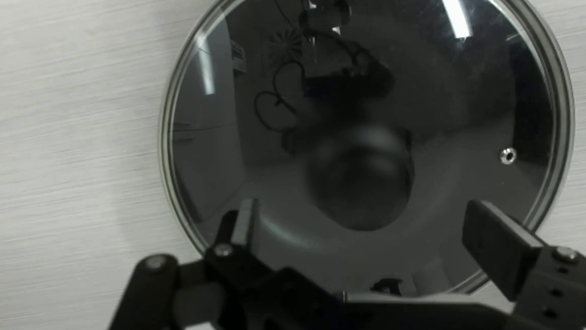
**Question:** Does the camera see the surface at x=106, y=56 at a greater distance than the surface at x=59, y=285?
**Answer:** no

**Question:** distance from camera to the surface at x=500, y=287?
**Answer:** 13.5 cm

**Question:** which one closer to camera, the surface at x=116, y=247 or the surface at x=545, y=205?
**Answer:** the surface at x=545, y=205

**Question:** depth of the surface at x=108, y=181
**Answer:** 36.9 cm

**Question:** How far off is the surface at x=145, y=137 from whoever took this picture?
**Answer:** 35.5 cm

